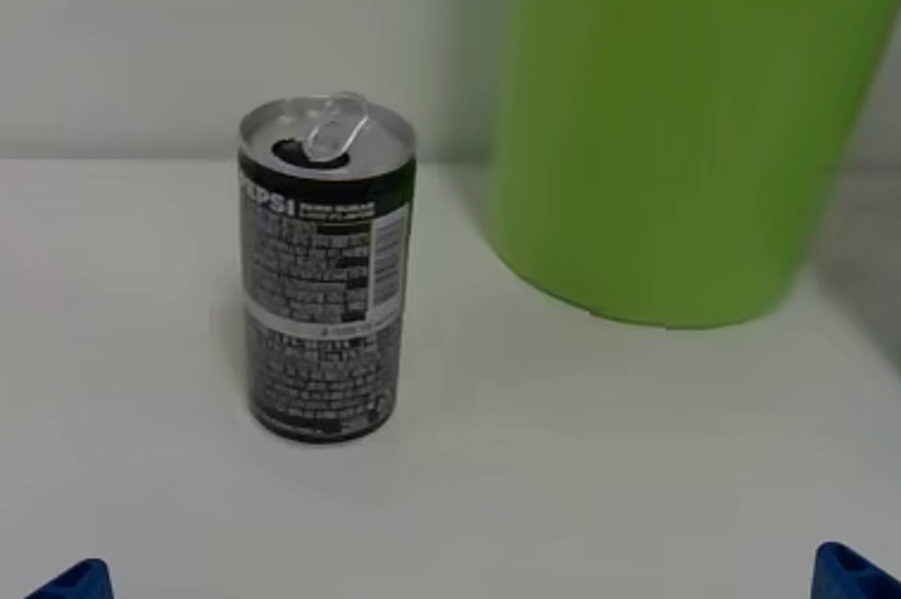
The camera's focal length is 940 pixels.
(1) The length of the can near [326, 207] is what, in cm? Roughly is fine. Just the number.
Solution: 11
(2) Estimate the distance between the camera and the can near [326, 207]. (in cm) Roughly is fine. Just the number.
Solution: 26
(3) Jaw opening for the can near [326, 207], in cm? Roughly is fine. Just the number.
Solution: 5
